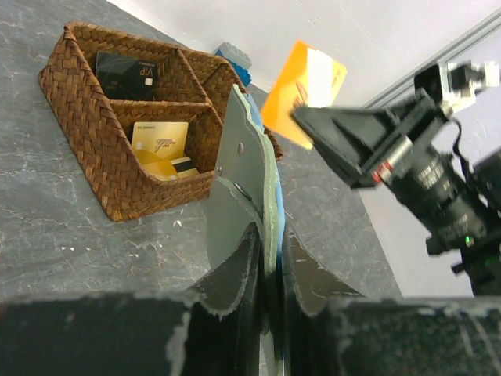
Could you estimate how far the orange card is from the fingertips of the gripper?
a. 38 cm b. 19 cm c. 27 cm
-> b.
